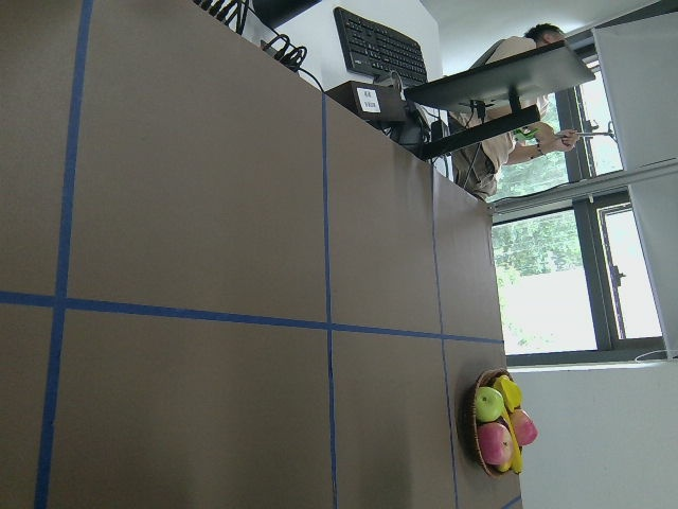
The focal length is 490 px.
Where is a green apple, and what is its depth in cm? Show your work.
Location: (488, 398)
Endpoints: (489, 387), (489, 421)
Apparent span = 421 - 387 = 34 px
Physical span ~ 7.3 cm
Distance from the camera = focal length * physical span / apparent span = 490 * 7.3 / 34 = 105.2 cm
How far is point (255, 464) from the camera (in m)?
0.59
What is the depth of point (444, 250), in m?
1.14
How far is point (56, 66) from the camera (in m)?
0.47
